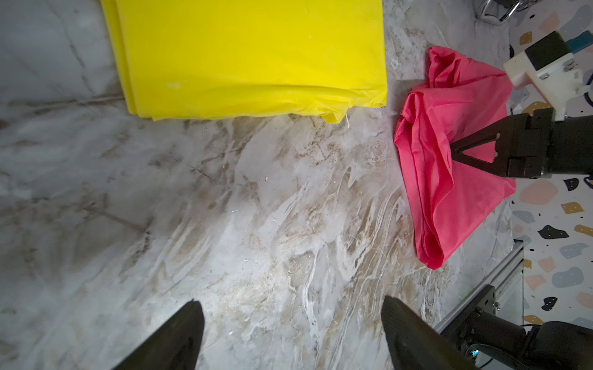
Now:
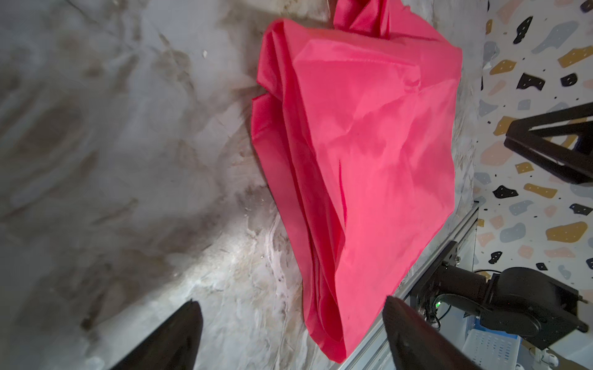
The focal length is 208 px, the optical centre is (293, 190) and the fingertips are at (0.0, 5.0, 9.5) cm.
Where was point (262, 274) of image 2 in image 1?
[299, 318]
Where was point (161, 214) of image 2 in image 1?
[238, 280]
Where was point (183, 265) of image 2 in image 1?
[249, 312]
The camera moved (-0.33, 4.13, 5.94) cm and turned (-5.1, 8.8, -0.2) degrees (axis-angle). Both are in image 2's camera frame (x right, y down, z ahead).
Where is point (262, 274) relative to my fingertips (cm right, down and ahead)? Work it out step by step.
In image 1: (299, 318)
Lens distortion: small, but non-square pixels can throw off triangulation
Depth by eye ~ 14.5 cm
Right of the camera ~ -2.2 cm
Down from the camera ~ 5.5 cm
From the fingertips = (right, down, depth) - fingertips = (-2.2, 5.5, 14.5) - (0.0, 5.0, 9.5) = (-2.2, 0.5, 5.0) cm
Between the fingers? no
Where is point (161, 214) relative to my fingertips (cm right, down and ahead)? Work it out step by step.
In image 1: (238, 280)
Lens distortion: small, but non-square pixels can throw off triangulation
Depth by eye ~ 10.3 cm
Right of the camera = (x - centre x) * depth / focal length = (161 - 293) * 10.3 / 208 = -6.5 cm
Down from the camera = (y - centre y) * depth / focal length = (214 - 190) * 10.3 / 208 = 1.2 cm
From the fingertips = (right, down, depth) - fingertips = (-6.5, 1.2, 10.3) - (0.0, 5.0, 9.5) = (-6.5, -3.8, 0.8) cm
Between the fingers? no
